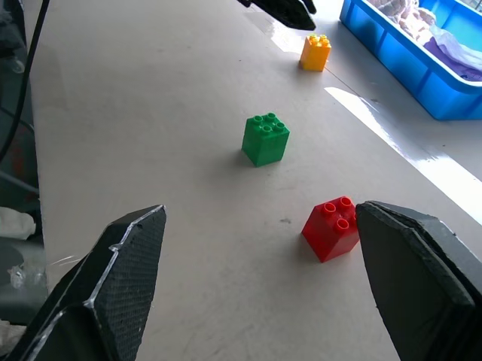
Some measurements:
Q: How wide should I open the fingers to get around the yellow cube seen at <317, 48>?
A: Best guess: 3.6 cm.
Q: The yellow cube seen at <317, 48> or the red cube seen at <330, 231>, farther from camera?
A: The yellow cube is the more distant one.
